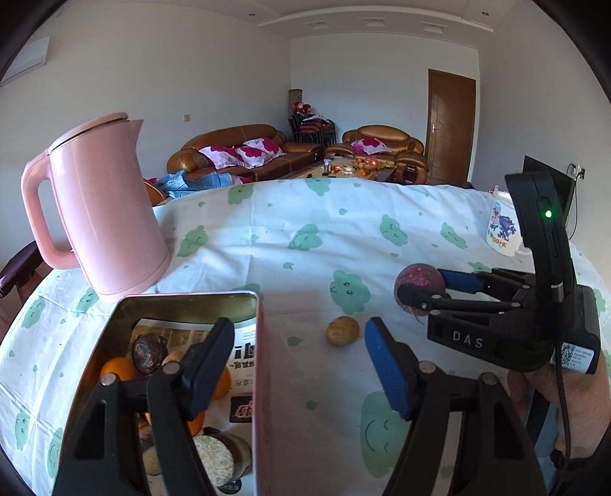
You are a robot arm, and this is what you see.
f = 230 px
Tell which is farther away: the small yellow fruit at (x=342, y=330) or the pink tin at (x=259, y=343). the small yellow fruit
How much jaw opening does the small yellow fruit at (x=342, y=330) require? ~3.1 cm
Along the viewing direction, how far away is the tall pink kettle at (x=103, y=214)? ~19.6 cm
